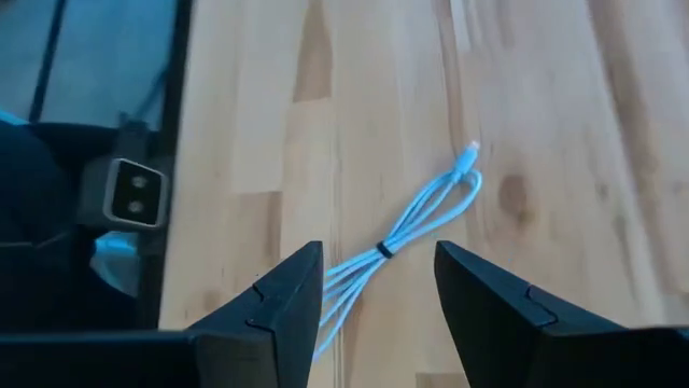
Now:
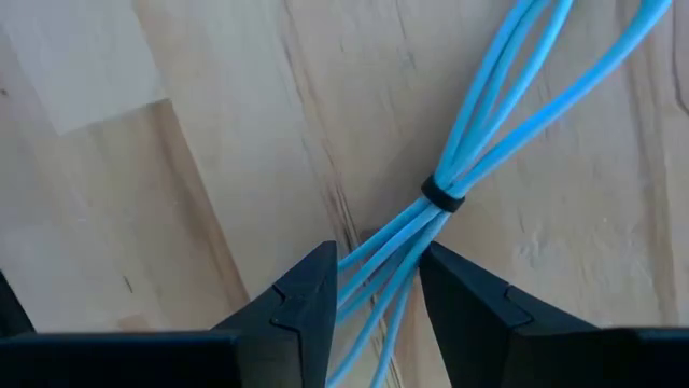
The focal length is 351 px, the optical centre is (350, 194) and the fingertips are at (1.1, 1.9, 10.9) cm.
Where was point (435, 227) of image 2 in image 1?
[378, 263]
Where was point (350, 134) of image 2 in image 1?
[351, 221]
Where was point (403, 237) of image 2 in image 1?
[360, 265]
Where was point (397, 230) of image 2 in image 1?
[358, 261]
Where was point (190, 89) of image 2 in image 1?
[292, 190]
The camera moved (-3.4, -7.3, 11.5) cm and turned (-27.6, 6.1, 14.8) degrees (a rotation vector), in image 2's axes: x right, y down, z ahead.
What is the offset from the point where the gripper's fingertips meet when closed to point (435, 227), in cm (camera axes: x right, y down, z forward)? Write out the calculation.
Match in image 1: (378, 263)
Lens distortion: small
Corrected for the turn = (378, 263) rotated by (27.6, -6.1, -14.8) degrees = (335, 87)
Disparity in y = 87 − 227 = -140 px
Pixels from centre = 87 − 194 = -107 px
Depth = (focal length × move down − pixels from centre × move ahead) ÷ disparity = (351 × (-7.3) − (-107) × 11.5) ÷ (-140) = (-2562.3 − (-1230.5)) ÷ (-140) = -1331.8 ÷ (-140) = 9.5 cm
Right of the camera = (x − centre x) × depth ÷ focal length = (435 − 350) × 9.5 ÷ 351 = 2.3 cm
Down from the camera = (y − centre y) × depth ÷ focal length = (227 − 194) × 9.5 ÷ 351 = 0.9 cm
Offset = (right, down, depth) − fingertips = (2.3, 0.9, 9.5) − (1.1, 1.9, 10.9) = (1.2, -1.0, -1.4) cm
Between the fingers? maybe
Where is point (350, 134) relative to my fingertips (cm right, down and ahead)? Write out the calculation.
Match in image 1: (351, 221)
Lens distortion: small
Corrected for the turn = (351, 221) rotated by (27.6, -6.1, -14.8) degrees = (296, 49)
Disparity in y = 49 − 134 = -85 px
Pixels from centre = 49 − 194 = -145 px
Depth = (focal length × move down − pixels from centre × move ahead) ÷ disparity = (351 × (-7.3) − (-145) × 11.5) ÷ (-85) = (-2562.3 − (-1667.5)) ÷ (-85) = -894.8 ÷ (-85) = 10.5 cm
Right of the camera = (x − centre x) × depth ÷ focal length = (350 − 350) × 10.5 ÷ 351 = 0.0 cm
Down from the camera = (y − centre y) × depth ÷ focal length = (134 − 194) × 10.5 ÷ 351 = -1.8 cm
Offset = (right, down, depth) − fingertips = (0.0, -1.8, 10.5) − (1.1, 1.9, 10.9) = (-1.1, -3.7, -0.4) cm
Between the fingers? no
